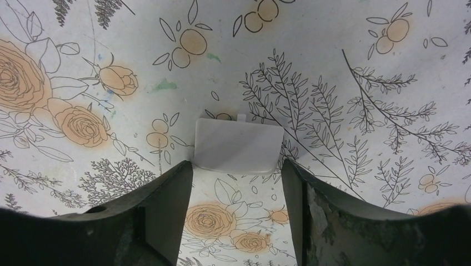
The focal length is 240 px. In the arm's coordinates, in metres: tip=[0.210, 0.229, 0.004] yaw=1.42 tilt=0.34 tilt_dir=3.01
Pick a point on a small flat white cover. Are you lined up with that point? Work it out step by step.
Small flat white cover: pixel (239, 144)
Where the gripper would land: (236, 165)
Gap right in the picture ≈ 0.002 m
Gap up in the picture ≈ 0.019 m
Picture right, in the arm's axes = (cos(yaw), sin(yaw)) = (cos(1.42), sin(1.42)) = (0.150, 0.989)
Picture up, in the arm's axes = (-sin(yaw), cos(yaw)) = (-0.989, 0.150)
Move = gap right × picture right + gap up × picture up = 0.002 × (0.150, 0.989) + 0.019 × (-0.989, 0.150) = (-0.018, 0.005) m
Target = tip + move = (0.210, 0.229) + (-0.018, 0.005) = (0.192, 0.234) m
Length of the move = √((-0.018)² + 0.005²) = 0.019 m
Lined up (within 0.02 m)? 0.019 < 0.02, so yes
